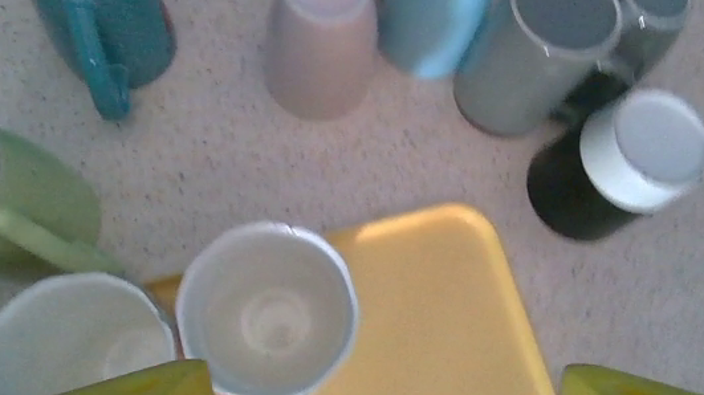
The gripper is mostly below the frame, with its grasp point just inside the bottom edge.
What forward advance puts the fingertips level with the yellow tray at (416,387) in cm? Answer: To be level with the yellow tray at (416,387), the gripper must still advance 18.4 centimeters.
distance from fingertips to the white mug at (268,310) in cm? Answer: Distance from the fingertips to the white mug at (268,310): 25.1 centimeters.
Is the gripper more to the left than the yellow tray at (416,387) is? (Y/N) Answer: Y
